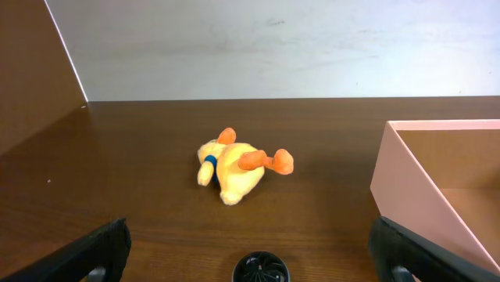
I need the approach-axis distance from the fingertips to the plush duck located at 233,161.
205 millimetres

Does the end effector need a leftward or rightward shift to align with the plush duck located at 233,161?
left

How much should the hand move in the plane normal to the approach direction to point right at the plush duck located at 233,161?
left: 22 millimetres and down: 91 millimetres

